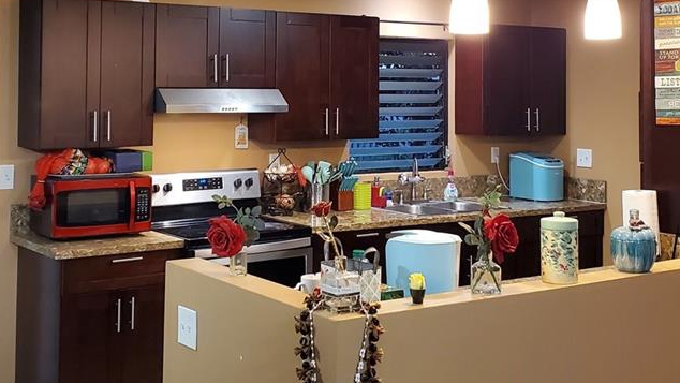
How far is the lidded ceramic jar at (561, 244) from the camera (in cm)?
313.4
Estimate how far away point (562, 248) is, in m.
3.072
